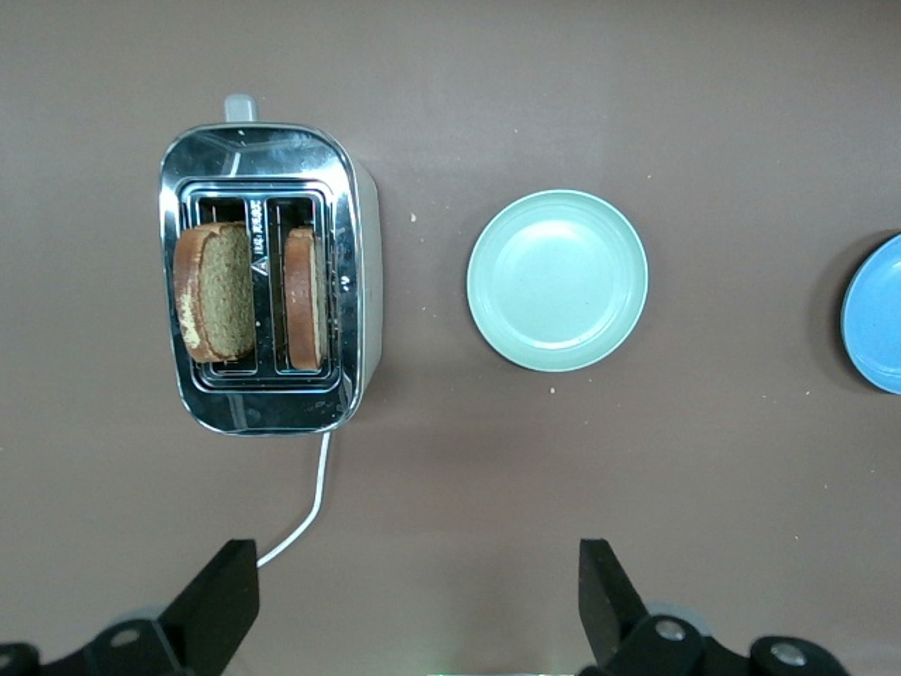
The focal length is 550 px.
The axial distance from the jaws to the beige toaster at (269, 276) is 0.269 meters.
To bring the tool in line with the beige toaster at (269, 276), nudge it left.
